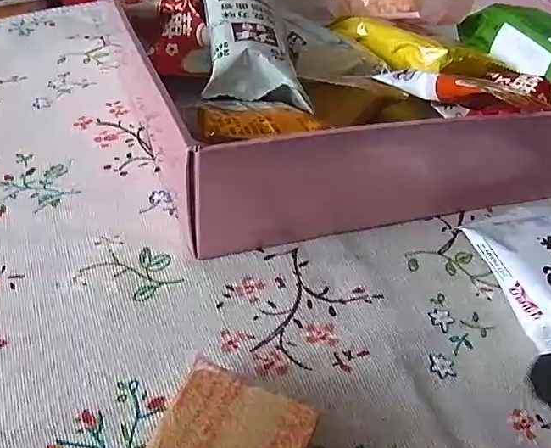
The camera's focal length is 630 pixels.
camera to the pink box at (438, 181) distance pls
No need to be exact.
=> 228 millimetres
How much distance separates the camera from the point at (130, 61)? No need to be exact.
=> 259 millimetres
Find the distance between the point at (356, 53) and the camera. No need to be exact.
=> 283 millimetres
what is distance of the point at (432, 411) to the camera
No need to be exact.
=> 174 millimetres
